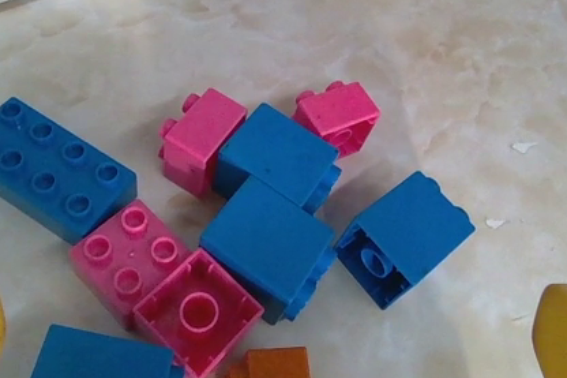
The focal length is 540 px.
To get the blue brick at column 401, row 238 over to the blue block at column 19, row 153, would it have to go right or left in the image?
Left.
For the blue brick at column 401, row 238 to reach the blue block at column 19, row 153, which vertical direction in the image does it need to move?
Up.
